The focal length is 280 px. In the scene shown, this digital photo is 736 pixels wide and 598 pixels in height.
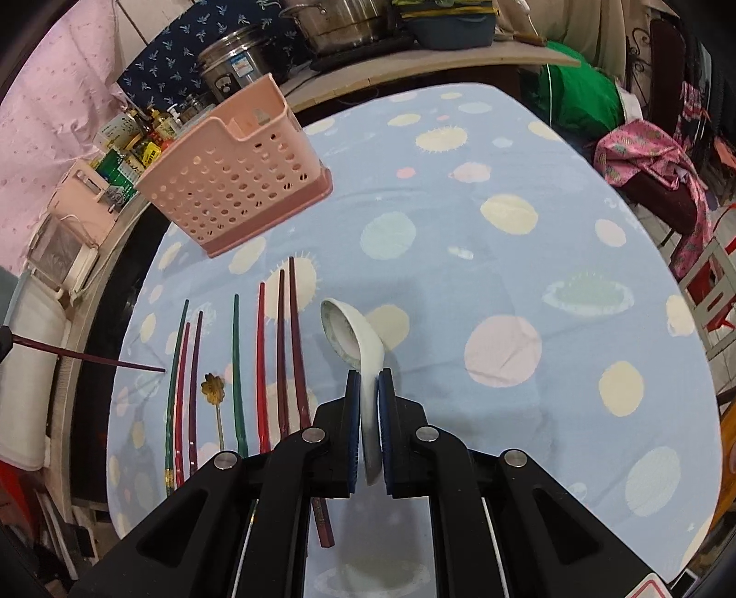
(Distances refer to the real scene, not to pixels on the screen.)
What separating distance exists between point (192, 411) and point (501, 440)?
0.258 m

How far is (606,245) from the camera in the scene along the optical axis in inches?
6.34

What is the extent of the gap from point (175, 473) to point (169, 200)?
0.940ft

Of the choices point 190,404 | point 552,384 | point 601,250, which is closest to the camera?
point 552,384

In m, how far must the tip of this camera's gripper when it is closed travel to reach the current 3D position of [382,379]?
0.020

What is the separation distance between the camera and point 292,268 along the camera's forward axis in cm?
25.3

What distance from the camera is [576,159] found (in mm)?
211

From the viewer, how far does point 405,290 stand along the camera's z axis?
202 mm

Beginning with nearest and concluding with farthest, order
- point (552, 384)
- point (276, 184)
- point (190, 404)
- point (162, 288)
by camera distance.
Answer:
point (552, 384), point (190, 404), point (276, 184), point (162, 288)

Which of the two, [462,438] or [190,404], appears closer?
[462,438]

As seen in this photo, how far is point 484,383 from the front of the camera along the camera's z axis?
6.07 inches

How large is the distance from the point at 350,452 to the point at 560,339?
0.146 meters

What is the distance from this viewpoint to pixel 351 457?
71mm

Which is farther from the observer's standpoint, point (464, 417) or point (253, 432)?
point (253, 432)

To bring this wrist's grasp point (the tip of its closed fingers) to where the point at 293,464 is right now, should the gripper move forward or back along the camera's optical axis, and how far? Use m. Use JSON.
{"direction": "back", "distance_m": 0.068}

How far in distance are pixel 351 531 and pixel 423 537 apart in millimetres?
45

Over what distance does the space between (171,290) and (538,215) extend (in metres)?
0.448

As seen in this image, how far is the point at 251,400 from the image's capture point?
205 mm

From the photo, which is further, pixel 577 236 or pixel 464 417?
pixel 577 236

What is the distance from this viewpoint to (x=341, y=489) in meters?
0.062

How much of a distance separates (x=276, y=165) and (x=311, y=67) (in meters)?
0.559

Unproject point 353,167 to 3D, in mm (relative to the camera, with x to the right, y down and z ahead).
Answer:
(-20, -165, 304)

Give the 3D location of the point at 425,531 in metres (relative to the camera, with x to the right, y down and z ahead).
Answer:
(0.032, 0.127, 0.124)

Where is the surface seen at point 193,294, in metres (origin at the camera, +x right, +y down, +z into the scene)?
(-0.219, -0.018, 0.304)

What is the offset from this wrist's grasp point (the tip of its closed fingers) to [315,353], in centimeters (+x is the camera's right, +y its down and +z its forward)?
(-4.1, -0.4, 7.6)

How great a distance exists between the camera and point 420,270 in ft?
0.675

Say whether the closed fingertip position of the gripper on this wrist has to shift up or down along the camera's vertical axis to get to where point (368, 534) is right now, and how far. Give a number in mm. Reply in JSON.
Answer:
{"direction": "down", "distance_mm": 100}
